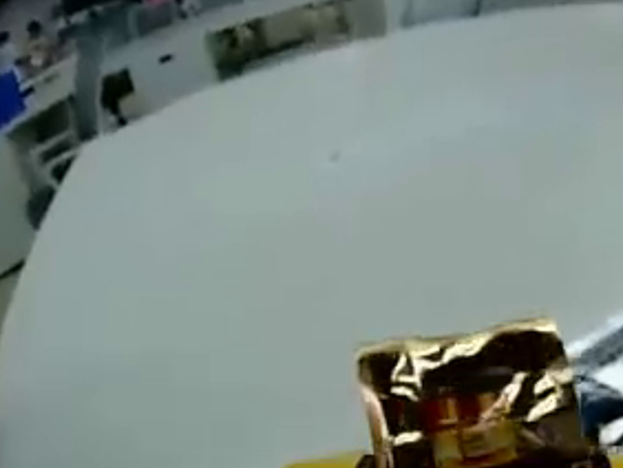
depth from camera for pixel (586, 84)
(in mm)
About 590 mm.
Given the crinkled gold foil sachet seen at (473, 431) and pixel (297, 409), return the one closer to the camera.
The crinkled gold foil sachet seen at (473, 431).
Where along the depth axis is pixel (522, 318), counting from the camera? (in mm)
About 294 mm.
